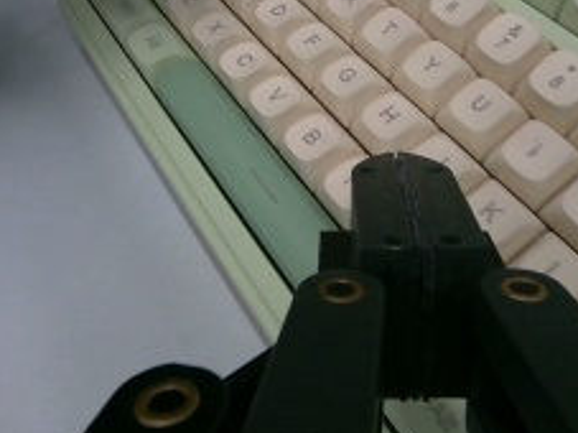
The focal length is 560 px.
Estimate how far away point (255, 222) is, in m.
0.14
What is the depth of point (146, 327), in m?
0.16
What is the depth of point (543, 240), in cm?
12.2
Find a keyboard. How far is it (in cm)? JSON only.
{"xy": [378, 16], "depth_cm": 16.4}
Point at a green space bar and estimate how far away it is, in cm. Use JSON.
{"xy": [286, 220], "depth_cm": 13.9}
